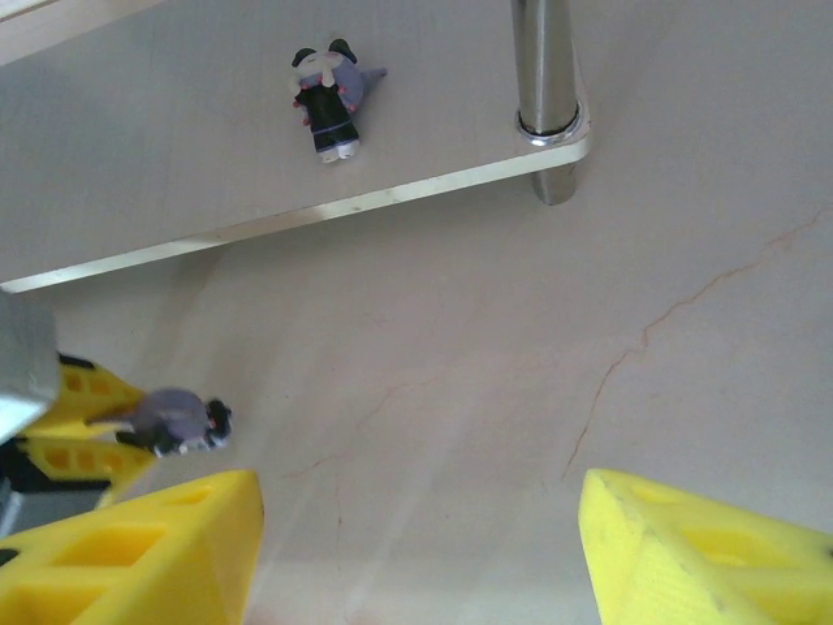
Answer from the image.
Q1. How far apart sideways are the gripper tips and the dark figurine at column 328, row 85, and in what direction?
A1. 4.4 cm left

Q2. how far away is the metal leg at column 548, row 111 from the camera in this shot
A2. about 22.5 cm

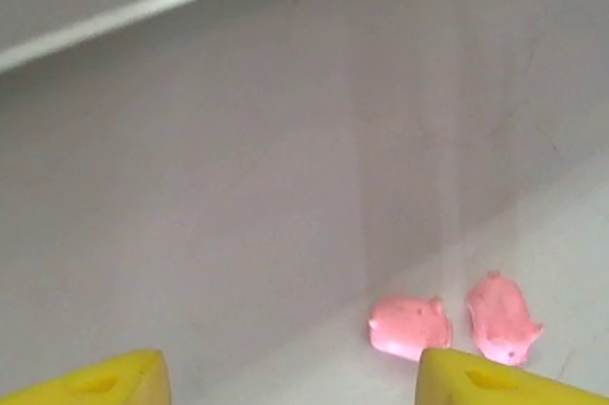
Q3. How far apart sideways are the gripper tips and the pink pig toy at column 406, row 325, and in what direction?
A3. 5.9 cm right

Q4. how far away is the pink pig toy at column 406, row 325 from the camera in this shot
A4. about 31.4 cm

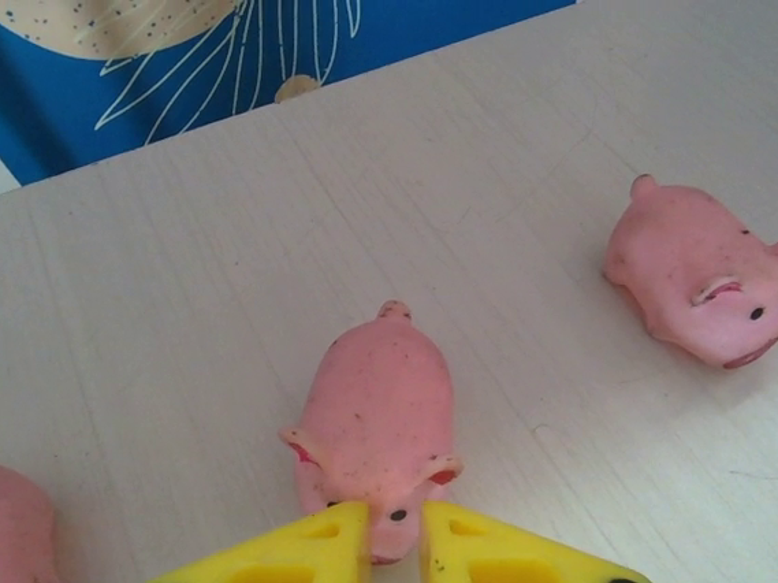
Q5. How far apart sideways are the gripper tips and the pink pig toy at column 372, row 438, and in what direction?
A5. 0.4 cm left

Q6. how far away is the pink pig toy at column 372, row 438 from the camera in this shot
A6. about 9.7 cm

